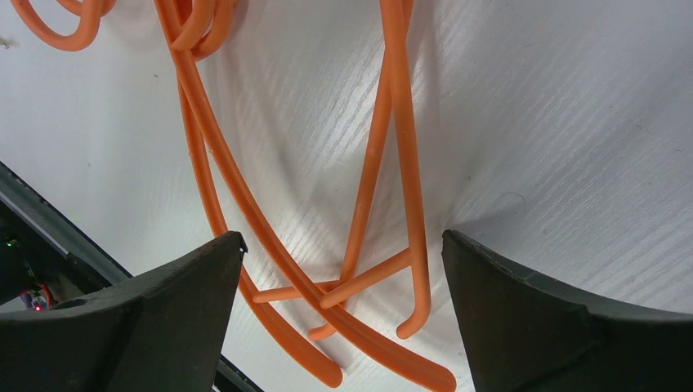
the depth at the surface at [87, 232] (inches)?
About 11.4 in from the camera.
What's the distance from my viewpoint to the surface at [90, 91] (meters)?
Around 0.219 m.
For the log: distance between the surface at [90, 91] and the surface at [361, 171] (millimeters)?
Close to 185 mm.
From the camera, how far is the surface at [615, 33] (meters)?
Depth: 0.104 m.
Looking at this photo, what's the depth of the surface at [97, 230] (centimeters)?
It's roughly 28.1 cm from the lens.
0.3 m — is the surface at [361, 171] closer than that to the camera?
Yes.
